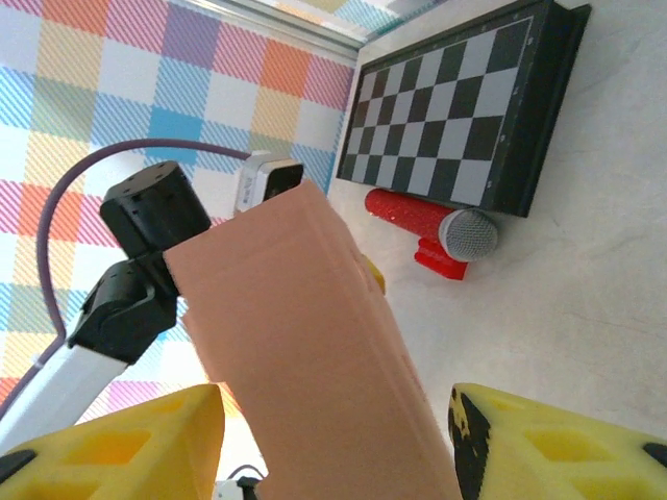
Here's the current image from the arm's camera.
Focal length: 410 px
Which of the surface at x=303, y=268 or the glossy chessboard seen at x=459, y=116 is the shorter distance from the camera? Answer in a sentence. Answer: When the surface at x=303, y=268 and the glossy chessboard seen at x=459, y=116 are compared by distance to the camera, the closer is the surface at x=303, y=268.
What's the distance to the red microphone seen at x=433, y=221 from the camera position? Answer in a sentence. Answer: The estimated depth of the red microphone seen at x=433, y=221 from the camera is 41.5 cm.
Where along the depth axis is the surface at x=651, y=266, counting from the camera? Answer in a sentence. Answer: The camera is separated from the surface at x=651, y=266 by 26.4 cm.
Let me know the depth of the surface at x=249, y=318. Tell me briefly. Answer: The depth of the surface at x=249, y=318 is 9.9 cm.
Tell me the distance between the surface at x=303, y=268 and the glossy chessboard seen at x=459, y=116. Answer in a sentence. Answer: Measured in 3D, the distance from the surface at x=303, y=268 to the glossy chessboard seen at x=459, y=116 is 35.8 cm.
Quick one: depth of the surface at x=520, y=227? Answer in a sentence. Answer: The z-distance from the camera to the surface at x=520, y=227 is 36.5 cm.
